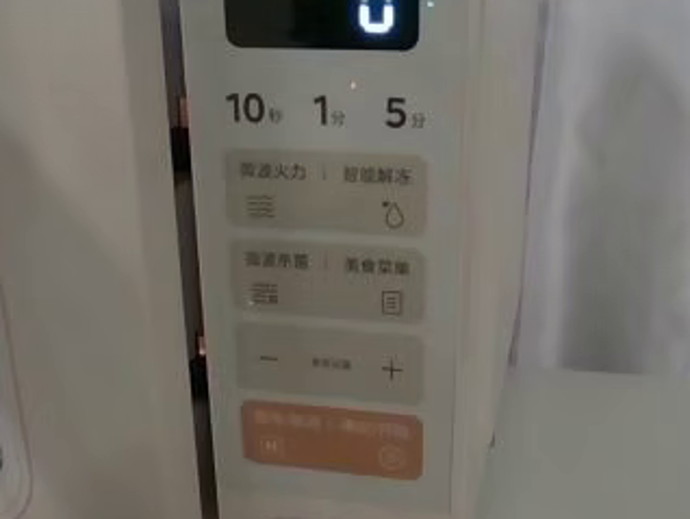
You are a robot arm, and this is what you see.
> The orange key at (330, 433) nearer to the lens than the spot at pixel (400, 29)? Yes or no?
no
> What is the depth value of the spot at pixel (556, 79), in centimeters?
~55.4 cm
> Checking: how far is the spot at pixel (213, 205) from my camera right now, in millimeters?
~254 mm
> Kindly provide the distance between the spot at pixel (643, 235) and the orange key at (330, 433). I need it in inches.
~14.6 in
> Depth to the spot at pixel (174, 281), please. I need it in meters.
~0.255 m
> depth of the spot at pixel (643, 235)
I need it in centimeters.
~56.9 cm
